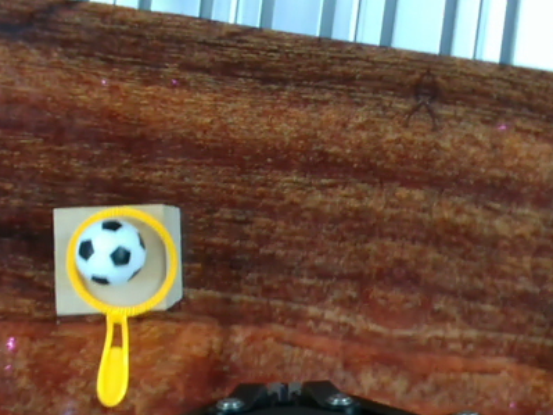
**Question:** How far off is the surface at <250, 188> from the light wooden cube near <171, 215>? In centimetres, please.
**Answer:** 6 cm.

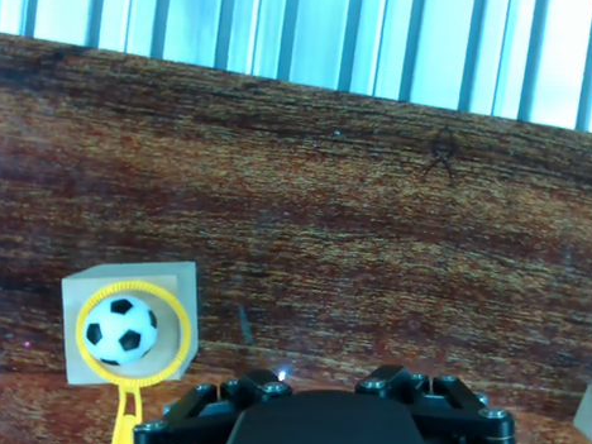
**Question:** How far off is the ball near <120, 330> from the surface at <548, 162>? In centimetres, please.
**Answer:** 28 cm.

